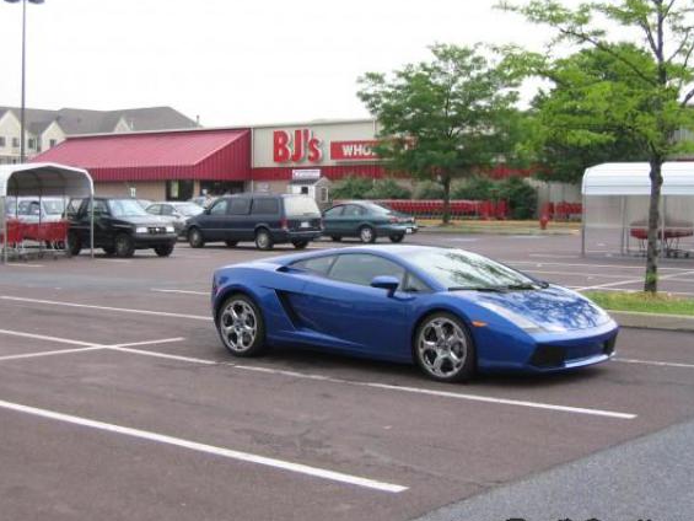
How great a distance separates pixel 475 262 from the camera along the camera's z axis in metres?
9.90

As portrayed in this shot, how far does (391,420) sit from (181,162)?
2120 inches

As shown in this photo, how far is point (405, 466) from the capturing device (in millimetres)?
6086

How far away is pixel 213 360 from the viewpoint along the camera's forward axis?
10.1 metres

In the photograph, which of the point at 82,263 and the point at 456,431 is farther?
the point at 82,263

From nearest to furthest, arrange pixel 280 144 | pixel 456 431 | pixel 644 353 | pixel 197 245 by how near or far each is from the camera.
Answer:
pixel 456 431
pixel 644 353
pixel 197 245
pixel 280 144

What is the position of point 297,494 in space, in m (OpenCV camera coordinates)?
(-0.28, 1.33, 5.55)

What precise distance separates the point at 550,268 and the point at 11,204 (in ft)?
50.7

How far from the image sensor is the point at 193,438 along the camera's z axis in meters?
6.81

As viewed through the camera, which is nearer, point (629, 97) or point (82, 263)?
point (629, 97)

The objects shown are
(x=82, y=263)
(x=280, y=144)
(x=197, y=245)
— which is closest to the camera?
(x=82, y=263)

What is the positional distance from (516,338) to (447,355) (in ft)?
2.31

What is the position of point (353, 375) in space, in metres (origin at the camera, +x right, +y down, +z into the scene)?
(0.06, 1.09, 9.22)

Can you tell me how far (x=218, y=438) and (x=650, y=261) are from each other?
31.3ft

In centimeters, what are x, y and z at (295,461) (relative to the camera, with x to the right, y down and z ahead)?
(-33, 128, 622)

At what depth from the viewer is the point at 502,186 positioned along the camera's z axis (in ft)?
169

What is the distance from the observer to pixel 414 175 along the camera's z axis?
4526 cm

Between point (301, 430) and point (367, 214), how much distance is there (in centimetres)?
2729

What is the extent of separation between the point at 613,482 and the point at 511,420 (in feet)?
5.45

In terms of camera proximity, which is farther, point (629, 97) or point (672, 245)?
point (672, 245)

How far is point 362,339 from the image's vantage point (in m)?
9.25

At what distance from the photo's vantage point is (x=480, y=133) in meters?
44.2

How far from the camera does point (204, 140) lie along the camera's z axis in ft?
204
